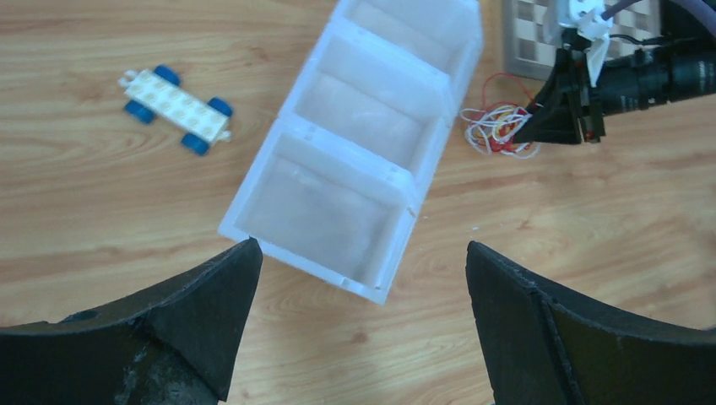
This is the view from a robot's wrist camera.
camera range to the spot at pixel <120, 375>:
0.064 meters
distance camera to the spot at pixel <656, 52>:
0.339 meters
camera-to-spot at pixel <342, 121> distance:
0.444 meters
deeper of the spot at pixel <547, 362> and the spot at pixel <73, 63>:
the spot at pixel <73, 63>
